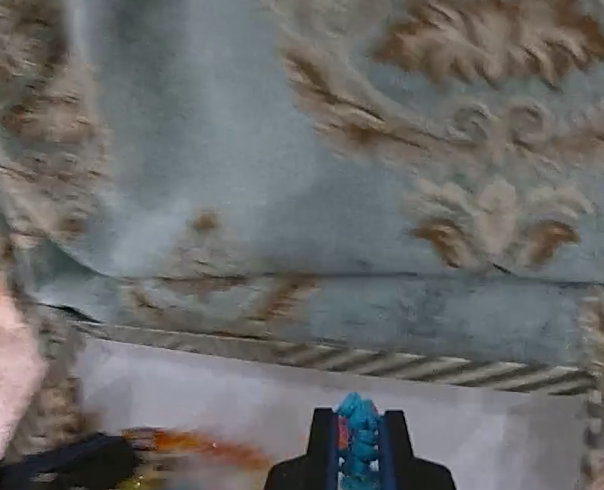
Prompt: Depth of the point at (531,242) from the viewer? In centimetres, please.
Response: Approximately 18.3 cm.

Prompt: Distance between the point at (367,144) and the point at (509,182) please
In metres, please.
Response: Approximately 0.064 m.

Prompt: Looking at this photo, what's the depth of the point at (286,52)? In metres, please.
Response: Approximately 0.212 m.

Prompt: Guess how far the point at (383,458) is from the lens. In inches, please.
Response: Approximately 3.8 in.

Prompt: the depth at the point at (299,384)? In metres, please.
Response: Approximately 0.230 m.

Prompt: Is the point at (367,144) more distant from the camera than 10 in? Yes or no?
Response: No.

